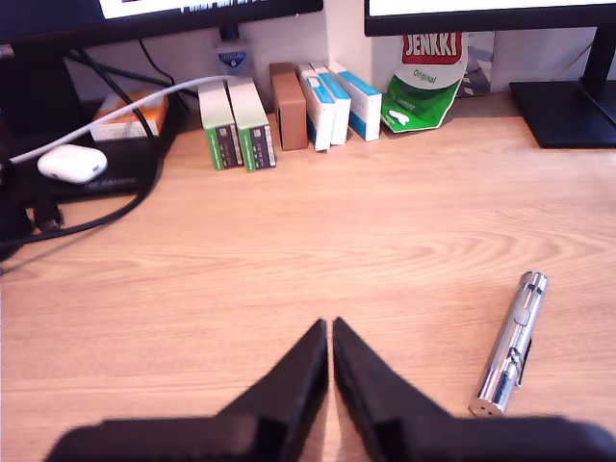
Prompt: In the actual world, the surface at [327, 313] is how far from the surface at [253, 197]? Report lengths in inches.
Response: About 6.7 inches.

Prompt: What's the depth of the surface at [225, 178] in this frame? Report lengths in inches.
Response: About 17.8 inches.

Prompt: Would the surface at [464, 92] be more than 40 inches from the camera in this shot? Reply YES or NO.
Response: NO.

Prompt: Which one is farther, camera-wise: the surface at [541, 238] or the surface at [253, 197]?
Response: The surface at [253, 197].

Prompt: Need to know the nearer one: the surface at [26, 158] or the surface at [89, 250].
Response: The surface at [89, 250].

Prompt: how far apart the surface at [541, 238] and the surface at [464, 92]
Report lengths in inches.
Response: About 12.2 inches.

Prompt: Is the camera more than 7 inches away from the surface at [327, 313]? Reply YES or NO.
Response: YES.

